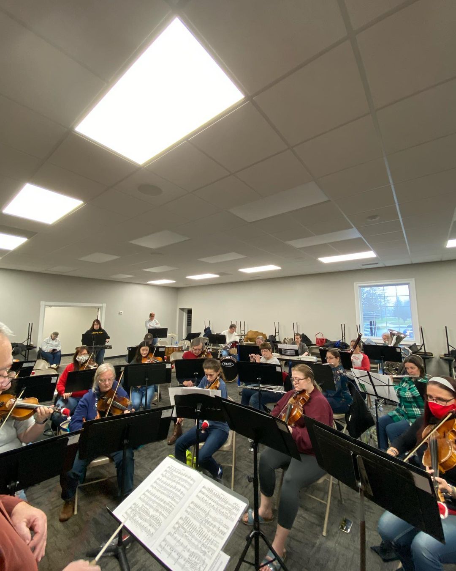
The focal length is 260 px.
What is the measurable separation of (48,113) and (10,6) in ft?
2.25

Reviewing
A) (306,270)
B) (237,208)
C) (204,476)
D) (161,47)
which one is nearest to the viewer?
(204,476)

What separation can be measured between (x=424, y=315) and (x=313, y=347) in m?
2.95

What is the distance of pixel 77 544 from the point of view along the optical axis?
192cm

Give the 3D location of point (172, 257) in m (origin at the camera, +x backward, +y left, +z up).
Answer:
(-6.20, 1.33, 0.67)

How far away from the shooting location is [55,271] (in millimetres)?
8164

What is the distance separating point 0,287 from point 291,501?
9.33 metres

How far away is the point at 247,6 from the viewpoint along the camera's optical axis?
3.91 ft

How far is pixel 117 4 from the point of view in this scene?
1193 mm

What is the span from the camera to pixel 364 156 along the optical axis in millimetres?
2330

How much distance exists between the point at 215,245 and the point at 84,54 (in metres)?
3.80

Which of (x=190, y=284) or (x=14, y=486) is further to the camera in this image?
(x=190, y=284)

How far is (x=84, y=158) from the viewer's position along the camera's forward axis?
92.0 inches

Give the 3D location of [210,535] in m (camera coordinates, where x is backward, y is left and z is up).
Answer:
(-0.97, 0.07, -0.94)

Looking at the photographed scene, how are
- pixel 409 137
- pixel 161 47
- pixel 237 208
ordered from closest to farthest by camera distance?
1. pixel 161 47
2. pixel 409 137
3. pixel 237 208

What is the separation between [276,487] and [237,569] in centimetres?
109

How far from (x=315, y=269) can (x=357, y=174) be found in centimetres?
523

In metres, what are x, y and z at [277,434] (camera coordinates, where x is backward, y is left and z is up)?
(-1.70, -0.33, -0.98)

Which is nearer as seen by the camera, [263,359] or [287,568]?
[287,568]

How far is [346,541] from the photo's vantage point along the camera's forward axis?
1.96m

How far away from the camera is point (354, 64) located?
1463 mm

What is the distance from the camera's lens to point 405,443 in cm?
204
